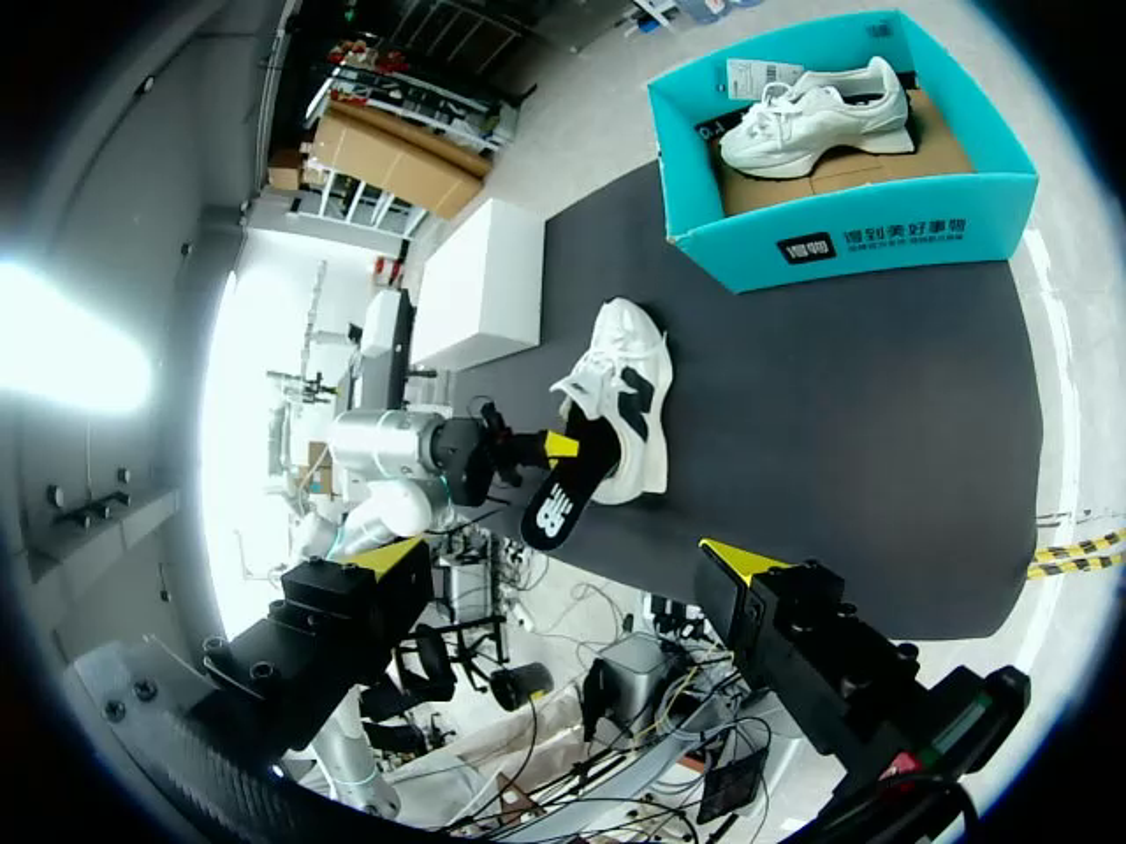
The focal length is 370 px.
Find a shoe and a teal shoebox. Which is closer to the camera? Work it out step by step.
Shoe: pixel (620, 382), depth ≈ 46.4 cm
Teal shoebox: pixel (827, 224), depth ≈ 23.6 cm
Compare the depths: 23.6 < 46.4
Answer: teal shoebox
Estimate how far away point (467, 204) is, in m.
3.223
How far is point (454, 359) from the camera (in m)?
0.843
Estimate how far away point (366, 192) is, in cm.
370.0
